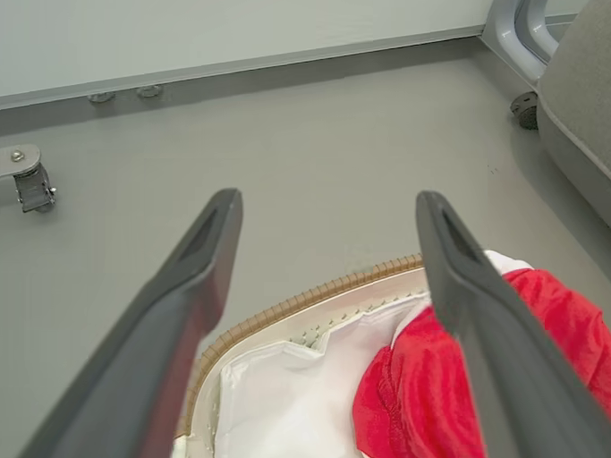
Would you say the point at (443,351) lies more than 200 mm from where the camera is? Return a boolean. true
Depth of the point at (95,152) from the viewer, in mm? 615
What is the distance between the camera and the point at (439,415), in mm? 334
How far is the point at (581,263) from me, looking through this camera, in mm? 543
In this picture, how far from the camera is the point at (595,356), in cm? 30.4
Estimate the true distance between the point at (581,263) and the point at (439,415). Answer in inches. 13.3
